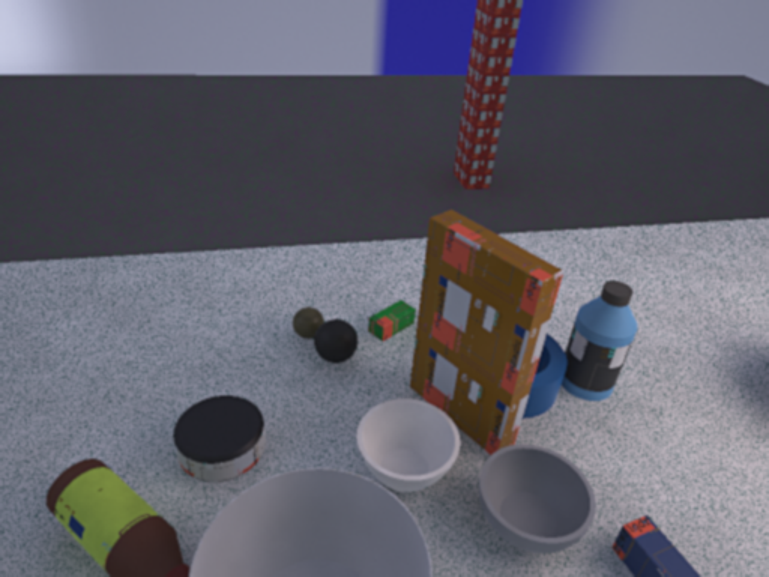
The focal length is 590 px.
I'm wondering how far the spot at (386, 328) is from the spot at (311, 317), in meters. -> 0.09 m
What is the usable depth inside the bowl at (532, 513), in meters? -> 0.04 m
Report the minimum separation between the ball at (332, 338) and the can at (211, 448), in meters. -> 0.11 m
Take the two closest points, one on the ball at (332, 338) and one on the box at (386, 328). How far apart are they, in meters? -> 0.04 m
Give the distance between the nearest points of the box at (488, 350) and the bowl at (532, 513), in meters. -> 0.02 m
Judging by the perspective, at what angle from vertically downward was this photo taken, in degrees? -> 55 degrees
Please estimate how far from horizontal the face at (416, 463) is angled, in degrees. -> 1 degree
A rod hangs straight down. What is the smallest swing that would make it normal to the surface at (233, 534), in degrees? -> 79 degrees
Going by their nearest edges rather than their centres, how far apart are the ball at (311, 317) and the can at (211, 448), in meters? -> 0.13 m
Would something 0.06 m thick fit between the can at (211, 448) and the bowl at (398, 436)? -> yes
